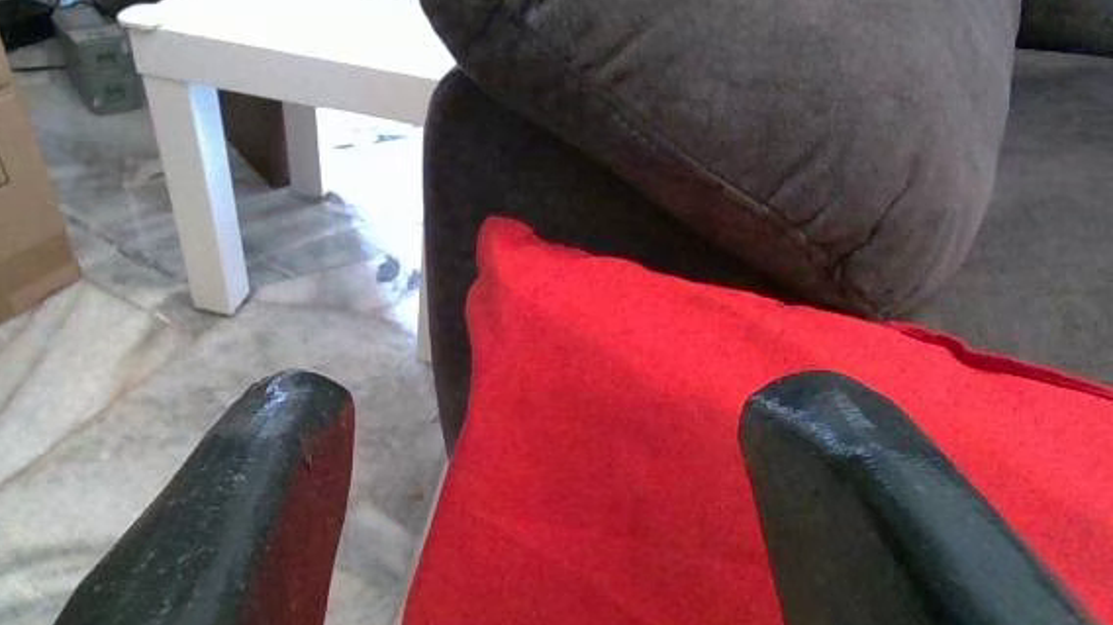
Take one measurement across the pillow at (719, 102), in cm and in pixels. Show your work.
True size ≈ 23.1 cm
Endpoints: (502, 102), (1006, 102)
Size in the image = 1006 − 502 = 504 px
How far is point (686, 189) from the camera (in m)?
0.307
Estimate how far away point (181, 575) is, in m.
0.062
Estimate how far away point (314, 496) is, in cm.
8.6
